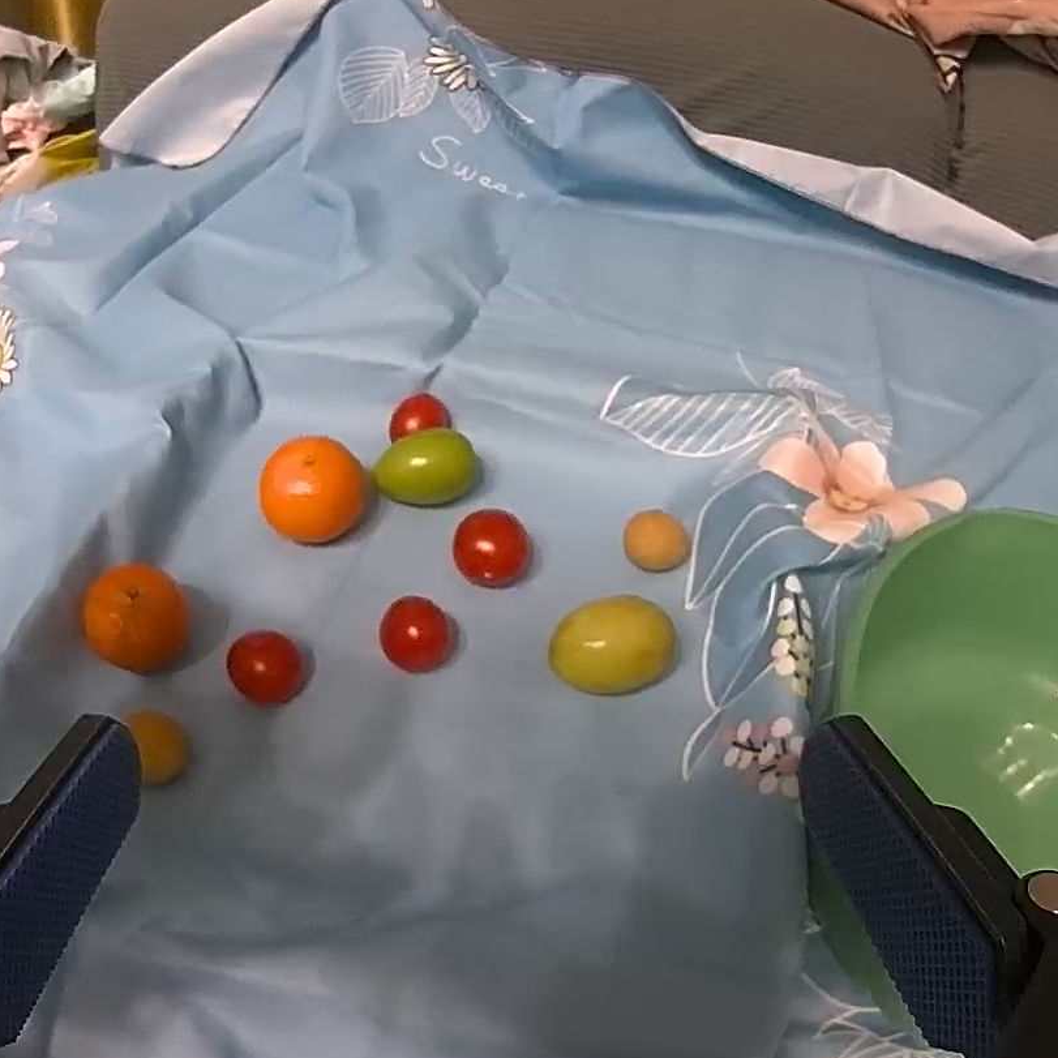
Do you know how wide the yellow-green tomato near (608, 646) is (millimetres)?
Best guess: 46 millimetres.
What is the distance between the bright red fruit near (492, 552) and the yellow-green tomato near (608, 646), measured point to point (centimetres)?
Straight line: 6.4 centimetres.
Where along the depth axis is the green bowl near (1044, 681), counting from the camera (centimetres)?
The green bowl near (1044, 681) sits about 26.8 centimetres away.
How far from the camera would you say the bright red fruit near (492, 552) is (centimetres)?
It's roughly 31.7 centimetres from the lens.
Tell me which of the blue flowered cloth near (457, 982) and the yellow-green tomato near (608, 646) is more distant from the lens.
The yellow-green tomato lies farther out.
